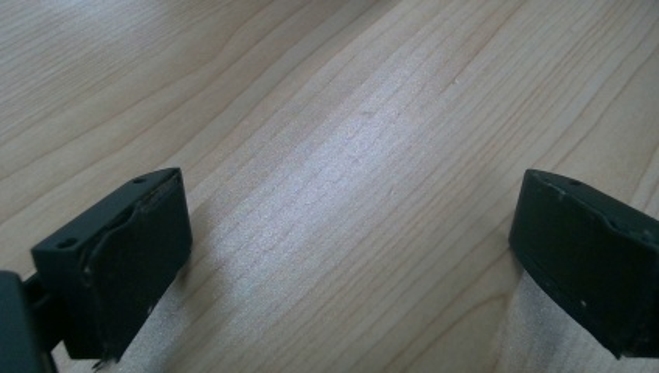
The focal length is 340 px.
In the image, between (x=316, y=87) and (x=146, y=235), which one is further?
(x=316, y=87)

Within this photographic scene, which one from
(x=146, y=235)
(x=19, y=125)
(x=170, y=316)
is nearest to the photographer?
(x=146, y=235)

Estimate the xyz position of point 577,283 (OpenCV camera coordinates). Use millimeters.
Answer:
(51, 20, 69)

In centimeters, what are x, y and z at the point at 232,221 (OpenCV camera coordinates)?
(-2.9, 1.0, 10.0)

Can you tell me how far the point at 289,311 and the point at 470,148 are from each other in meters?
0.077

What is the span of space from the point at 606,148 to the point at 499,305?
0.068 meters

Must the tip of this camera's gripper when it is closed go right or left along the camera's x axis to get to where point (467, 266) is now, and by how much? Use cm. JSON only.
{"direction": "right", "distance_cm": 3.0}

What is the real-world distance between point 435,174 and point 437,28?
0.064 metres

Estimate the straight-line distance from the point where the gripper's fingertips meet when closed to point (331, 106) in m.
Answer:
0.032

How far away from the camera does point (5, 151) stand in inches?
4.22

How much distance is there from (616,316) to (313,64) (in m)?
0.110

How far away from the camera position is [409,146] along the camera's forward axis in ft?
0.365

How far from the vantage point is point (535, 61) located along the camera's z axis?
12.7 centimetres

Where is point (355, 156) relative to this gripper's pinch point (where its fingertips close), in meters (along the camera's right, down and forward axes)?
(-0.002, -0.012, -0.002)

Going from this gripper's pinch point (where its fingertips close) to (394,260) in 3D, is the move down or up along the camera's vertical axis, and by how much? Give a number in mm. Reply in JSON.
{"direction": "down", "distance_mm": 19}

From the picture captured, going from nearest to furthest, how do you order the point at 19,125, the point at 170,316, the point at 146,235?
the point at 146,235 < the point at 170,316 < the point at 19,125

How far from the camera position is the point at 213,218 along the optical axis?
0.330 feet

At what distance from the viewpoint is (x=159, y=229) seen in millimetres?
74

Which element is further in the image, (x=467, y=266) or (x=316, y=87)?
(x=316, y=87)

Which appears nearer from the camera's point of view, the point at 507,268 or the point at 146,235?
the point at 146,235

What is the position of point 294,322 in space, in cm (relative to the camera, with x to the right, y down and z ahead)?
(-0.9, 3.6, 9.0)

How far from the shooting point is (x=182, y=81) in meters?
0.120

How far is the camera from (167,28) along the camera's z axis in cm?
12.9

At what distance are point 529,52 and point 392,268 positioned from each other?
0.331 ft

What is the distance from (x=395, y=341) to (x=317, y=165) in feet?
0.182

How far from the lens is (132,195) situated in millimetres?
70

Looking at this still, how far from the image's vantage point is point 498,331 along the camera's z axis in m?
0.090
